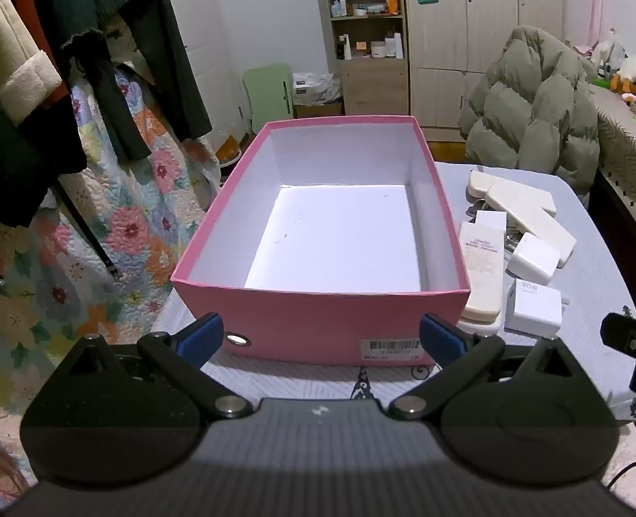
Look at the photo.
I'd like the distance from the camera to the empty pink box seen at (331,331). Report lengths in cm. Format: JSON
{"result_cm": 20.5}
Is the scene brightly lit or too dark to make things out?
Brightly lit
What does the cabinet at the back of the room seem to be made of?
Wood or wood-look board
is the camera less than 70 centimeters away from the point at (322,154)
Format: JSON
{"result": true}
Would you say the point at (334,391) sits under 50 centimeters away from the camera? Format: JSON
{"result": true}
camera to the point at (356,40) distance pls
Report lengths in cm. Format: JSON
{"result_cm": 164.6}
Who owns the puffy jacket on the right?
Can't tell from the photo
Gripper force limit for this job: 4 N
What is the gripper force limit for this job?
The gripper force limit is 4 N.
